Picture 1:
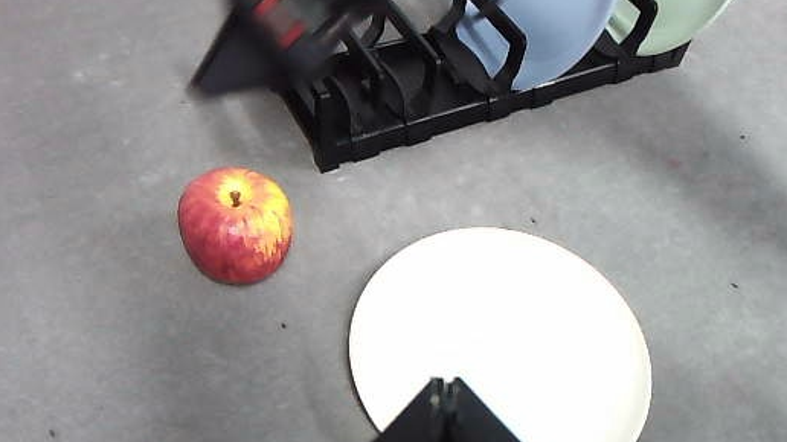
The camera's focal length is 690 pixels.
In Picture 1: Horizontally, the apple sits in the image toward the left.
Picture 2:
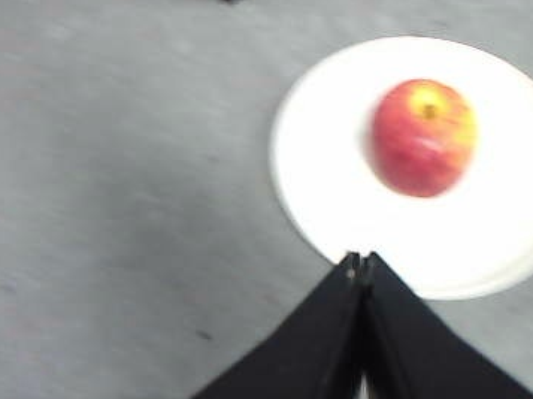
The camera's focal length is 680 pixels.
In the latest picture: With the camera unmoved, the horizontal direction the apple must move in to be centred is left.
